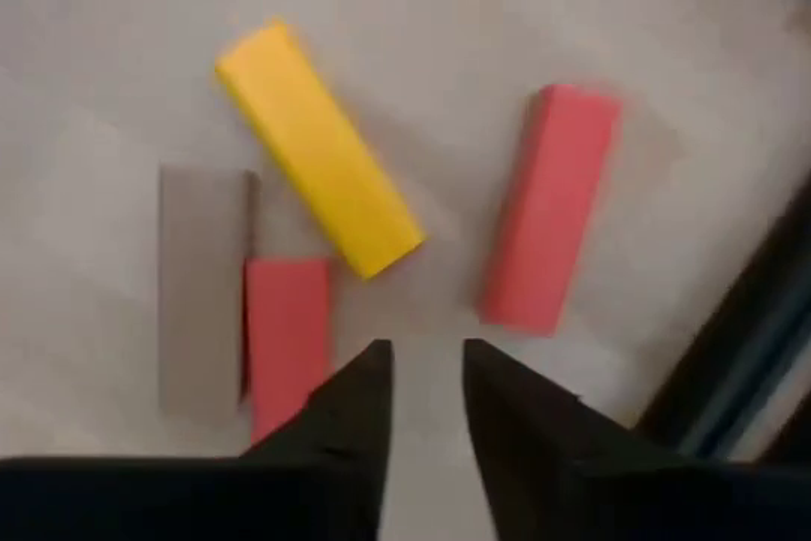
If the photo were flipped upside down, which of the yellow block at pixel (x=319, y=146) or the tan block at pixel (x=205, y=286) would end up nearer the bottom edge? the yellow block
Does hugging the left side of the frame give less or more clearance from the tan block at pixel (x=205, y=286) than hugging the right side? less
